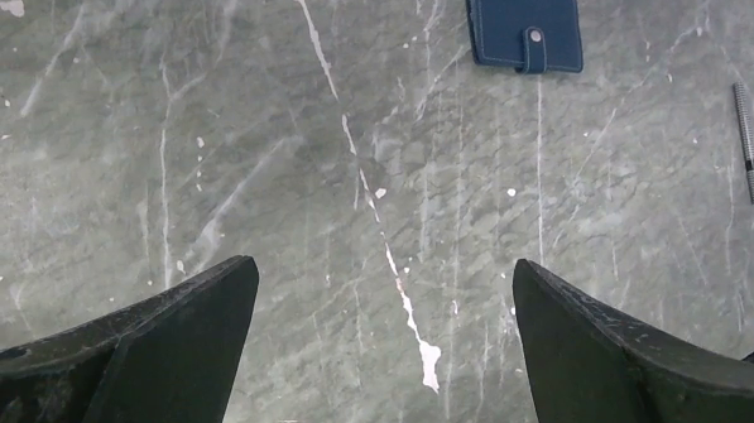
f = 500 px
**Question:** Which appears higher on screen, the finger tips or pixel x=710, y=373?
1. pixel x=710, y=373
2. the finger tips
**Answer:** 2

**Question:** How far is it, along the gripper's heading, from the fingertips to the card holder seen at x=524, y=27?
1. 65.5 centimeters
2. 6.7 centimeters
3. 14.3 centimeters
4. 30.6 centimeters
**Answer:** 4

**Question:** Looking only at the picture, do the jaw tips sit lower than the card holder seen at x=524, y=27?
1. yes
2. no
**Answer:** 1

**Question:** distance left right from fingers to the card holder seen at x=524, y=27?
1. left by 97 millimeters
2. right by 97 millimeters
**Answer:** 2

